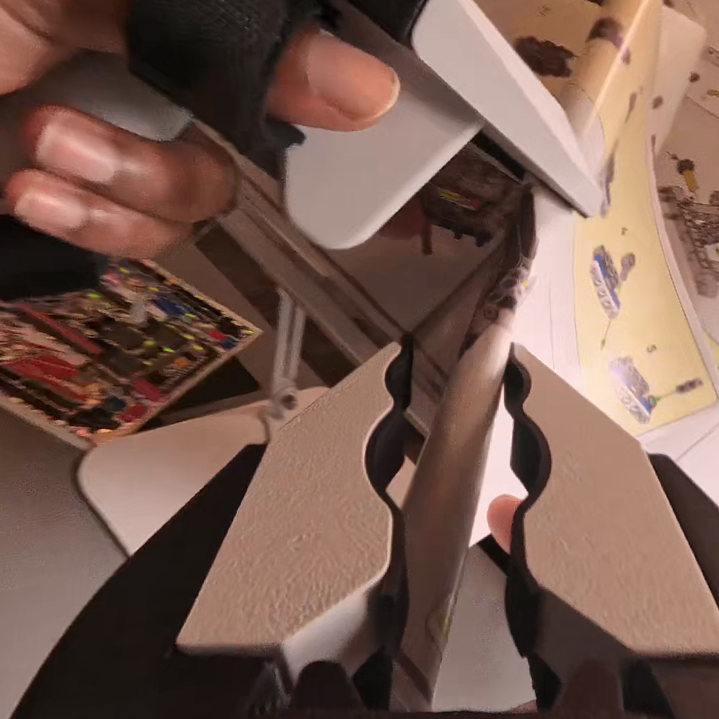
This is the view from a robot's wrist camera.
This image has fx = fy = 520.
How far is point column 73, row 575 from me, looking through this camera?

27.9 centimeters

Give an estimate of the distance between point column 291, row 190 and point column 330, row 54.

3.0 centimeters

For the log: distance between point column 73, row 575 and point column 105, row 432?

9.6 centimeters

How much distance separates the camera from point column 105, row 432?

35.3 centimeters

